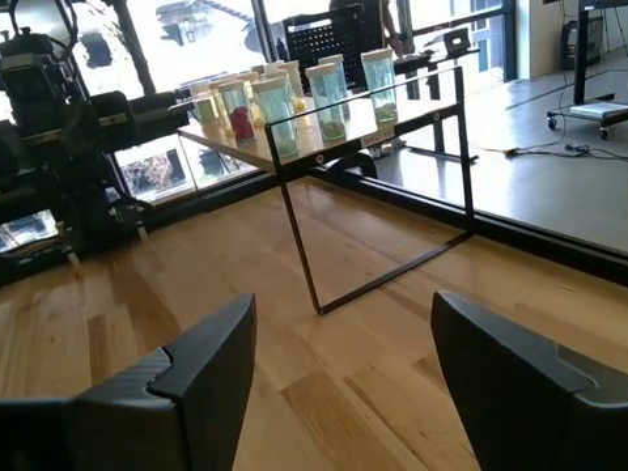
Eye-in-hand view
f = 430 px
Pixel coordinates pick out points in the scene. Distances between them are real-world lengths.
The segment joining the point at (308,144) and the point at (559,134) has a length of 3.51 m.
Between the point at (9,143) and the point at (559,134), the one closer to the camera is the point at (9,143).
Looking through the camera, the point at (233,342) is about 0.08 m away.
As the crow flies, the point at (590,72) to the point at (9,143) is 4.94 m.
When the point at (590,72) and the point at (508,145) are compared by camera distance, the farther is the point at (590,72).
Measured from the camera, the point at (308,144) is 0.35 m away.
